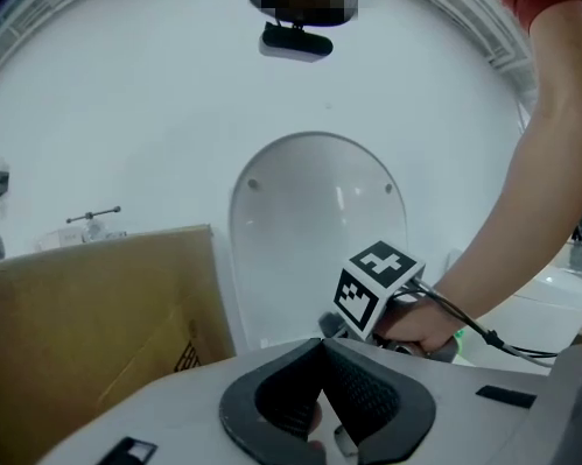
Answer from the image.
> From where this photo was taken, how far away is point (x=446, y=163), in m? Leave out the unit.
0.699
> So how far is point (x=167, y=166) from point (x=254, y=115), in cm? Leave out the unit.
28.8
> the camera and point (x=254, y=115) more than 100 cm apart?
No
